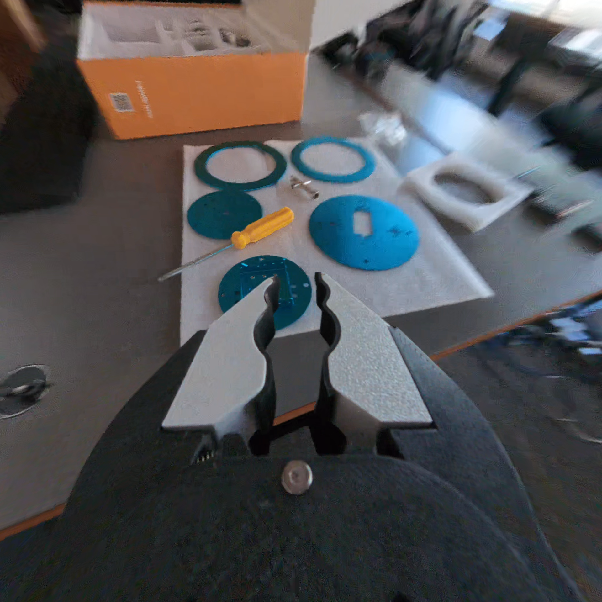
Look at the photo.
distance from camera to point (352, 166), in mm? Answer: about 353 mm
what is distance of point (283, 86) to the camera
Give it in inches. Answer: about 15.0 in
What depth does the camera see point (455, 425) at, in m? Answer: about 0.063 m
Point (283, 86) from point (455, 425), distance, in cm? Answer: about 47.9 cm
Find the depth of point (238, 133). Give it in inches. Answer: about 15.5 in
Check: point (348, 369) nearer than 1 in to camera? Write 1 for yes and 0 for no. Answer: 0
